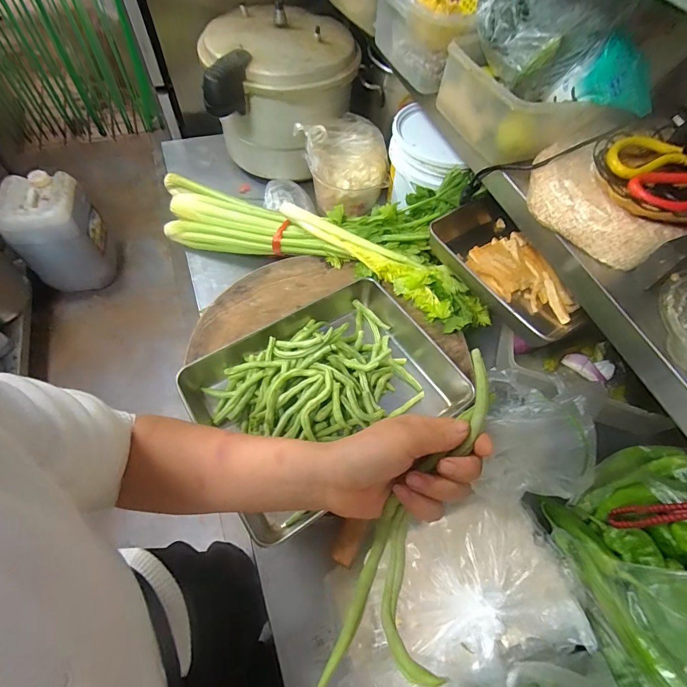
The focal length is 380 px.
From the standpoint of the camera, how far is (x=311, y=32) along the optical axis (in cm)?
76.5

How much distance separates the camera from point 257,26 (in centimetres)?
78.9

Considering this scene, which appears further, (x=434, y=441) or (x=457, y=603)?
(x=457, y=603)

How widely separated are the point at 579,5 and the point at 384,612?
0.70 metres

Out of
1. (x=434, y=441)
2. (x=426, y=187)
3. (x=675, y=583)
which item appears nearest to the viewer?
(x=434, y=441)

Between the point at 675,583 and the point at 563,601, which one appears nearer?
the point at 675,583

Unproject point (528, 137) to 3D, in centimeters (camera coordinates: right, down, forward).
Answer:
(26.1, -29.0, 53.6)

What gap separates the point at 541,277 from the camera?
0.61m

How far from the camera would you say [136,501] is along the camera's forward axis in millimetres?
351

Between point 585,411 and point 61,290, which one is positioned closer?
point 585,411

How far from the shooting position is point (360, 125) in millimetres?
773

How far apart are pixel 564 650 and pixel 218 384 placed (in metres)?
0.56

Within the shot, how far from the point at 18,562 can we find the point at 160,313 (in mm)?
1449

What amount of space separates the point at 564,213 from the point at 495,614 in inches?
19.17

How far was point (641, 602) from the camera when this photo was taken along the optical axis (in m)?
0.41

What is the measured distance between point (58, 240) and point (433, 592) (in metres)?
1.57

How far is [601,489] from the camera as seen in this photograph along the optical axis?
0.52 m

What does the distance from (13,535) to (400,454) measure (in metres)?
0.23

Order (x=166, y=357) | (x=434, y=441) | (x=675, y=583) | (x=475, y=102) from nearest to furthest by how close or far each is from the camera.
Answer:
1. (x=434, y=441)
2. (x=675, y=583)
3. (x=475, y=102)
4. (x=166, y=357)

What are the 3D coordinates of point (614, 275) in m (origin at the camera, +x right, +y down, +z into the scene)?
(0.346, -0.086, 0.485)

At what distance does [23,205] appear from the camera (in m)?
1.31

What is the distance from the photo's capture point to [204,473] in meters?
0.32

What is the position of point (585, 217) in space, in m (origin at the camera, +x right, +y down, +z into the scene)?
(0.298, -0.156, 0.468)
